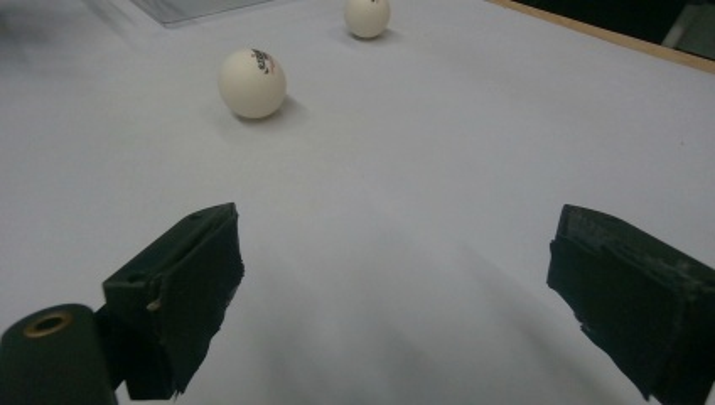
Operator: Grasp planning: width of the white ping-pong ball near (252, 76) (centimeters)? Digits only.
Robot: 3.8
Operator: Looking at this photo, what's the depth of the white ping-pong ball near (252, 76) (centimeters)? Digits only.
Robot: 20.2
